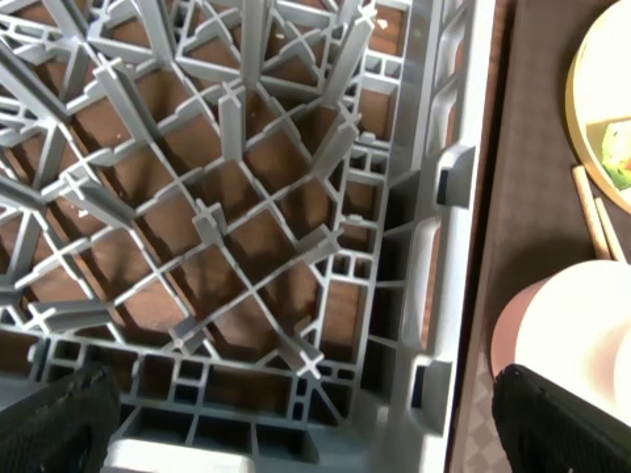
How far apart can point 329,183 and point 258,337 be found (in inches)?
4.15

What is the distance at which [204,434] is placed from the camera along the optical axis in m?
0.241

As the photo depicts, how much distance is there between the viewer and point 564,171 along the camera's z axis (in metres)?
0.311

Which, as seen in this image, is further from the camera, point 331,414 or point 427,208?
point 331,414

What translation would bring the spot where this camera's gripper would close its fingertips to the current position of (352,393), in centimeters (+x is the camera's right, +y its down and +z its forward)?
(2.6, 5.9, 15.7)

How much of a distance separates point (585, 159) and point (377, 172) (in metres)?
0.149

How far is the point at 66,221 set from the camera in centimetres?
25.3

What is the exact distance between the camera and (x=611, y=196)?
0.998 ft

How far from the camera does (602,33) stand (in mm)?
307

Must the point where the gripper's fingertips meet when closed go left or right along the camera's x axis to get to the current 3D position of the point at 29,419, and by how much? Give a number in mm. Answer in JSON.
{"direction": "left", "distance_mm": 44}

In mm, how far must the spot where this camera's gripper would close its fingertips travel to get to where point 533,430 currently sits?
47

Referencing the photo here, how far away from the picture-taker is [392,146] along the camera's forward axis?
10.88 inches

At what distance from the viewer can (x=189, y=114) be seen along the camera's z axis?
26.4 cm

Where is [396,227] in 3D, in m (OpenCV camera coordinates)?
(0.049, -0.005, 0.261)

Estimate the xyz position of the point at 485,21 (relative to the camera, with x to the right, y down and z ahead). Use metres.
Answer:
(0.080, -0.101, 0.202)

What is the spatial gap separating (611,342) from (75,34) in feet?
1.099

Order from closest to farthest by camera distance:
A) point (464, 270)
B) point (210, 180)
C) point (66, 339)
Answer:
point (464, 270) → point (66, 339) → point (210, 180)

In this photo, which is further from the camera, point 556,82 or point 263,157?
point 556,82

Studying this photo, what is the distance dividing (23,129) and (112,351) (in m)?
0.140

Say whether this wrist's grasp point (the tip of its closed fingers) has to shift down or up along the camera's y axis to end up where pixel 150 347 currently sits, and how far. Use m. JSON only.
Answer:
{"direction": "down", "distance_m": 0.029}

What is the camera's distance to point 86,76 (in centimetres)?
25.8

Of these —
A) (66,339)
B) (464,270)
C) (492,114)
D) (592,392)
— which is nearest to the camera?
(464,270)

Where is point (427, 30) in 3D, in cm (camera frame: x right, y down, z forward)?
(6.7, -12.3, 25.6)

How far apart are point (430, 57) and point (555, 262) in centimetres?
16.6

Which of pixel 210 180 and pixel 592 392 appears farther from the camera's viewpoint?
pixel 210 180

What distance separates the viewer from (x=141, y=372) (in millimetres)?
242

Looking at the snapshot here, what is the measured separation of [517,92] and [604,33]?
0.233 feet
